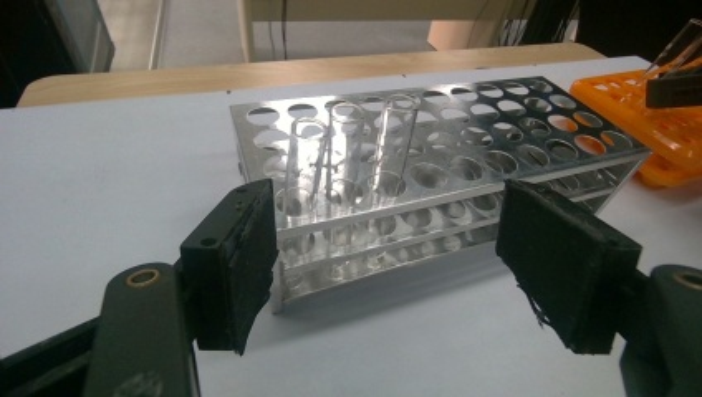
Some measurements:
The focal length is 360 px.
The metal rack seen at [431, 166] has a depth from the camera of nineteen centimetres.
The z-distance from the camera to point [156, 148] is twenty-nine centimetres.
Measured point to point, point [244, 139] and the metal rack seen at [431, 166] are ten centimetres apart.
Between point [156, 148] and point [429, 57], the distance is thirty-nine centimetres.
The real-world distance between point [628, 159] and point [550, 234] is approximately nineteen centimetres.
